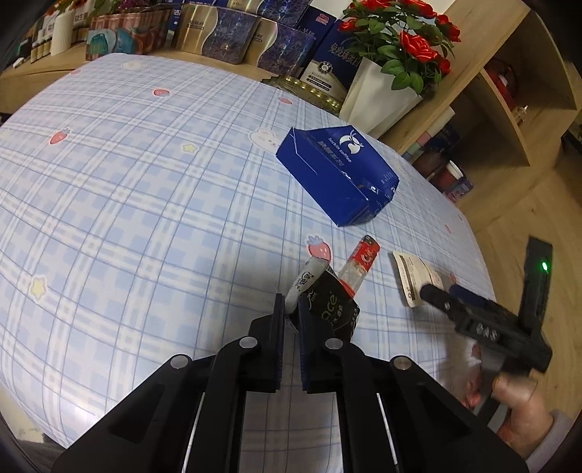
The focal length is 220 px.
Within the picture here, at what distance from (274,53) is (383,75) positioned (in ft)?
1.091

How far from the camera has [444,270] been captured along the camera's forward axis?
31.5 centimetres

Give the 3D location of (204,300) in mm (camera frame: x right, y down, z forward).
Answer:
(-56, 39, 137)

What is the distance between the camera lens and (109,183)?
139mm

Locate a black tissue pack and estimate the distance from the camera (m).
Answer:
[329,309], 0.136 m

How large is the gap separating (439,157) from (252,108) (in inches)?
23.35

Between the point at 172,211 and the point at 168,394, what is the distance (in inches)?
5.64

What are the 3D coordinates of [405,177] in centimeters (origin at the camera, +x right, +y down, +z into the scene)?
(25.5, -14.2, 43.3)

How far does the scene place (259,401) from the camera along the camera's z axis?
0.116 metres

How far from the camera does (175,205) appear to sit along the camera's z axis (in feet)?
0.530

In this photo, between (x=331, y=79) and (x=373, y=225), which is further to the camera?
(x=331, y=79)

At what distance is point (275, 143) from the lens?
266 millimetres

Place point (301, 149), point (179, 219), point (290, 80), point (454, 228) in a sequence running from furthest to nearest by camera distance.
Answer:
point (290, 80), point (454, 228), point (301, 149), point (179, 219)

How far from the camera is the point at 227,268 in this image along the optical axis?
156 mm

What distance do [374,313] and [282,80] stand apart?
1.993ft

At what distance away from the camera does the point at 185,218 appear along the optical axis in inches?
6.31

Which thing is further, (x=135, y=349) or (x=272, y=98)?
(x=272, y=98)

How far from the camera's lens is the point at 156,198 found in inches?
6.14
